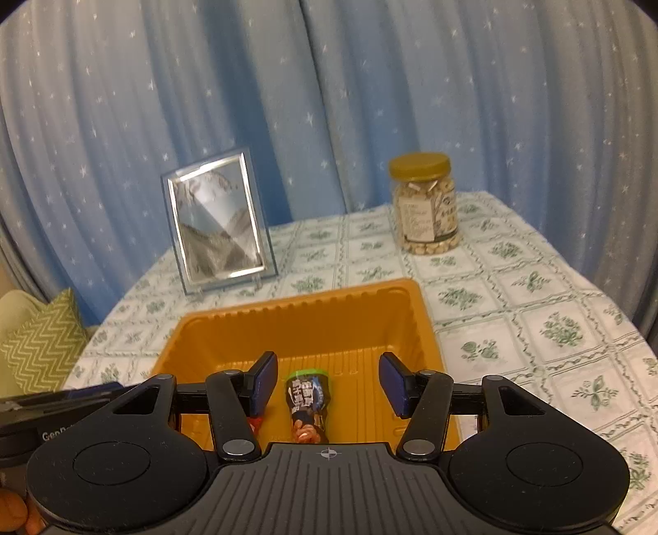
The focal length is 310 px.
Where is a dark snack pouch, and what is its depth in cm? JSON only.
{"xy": [307, 387], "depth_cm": 27.3}
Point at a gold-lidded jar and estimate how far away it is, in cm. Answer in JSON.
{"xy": [423, 184], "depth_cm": 39.9}
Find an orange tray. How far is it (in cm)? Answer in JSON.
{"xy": [337, 331], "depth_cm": 31.9}
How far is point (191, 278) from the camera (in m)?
0.490
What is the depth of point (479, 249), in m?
0.425
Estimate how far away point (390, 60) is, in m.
0.540
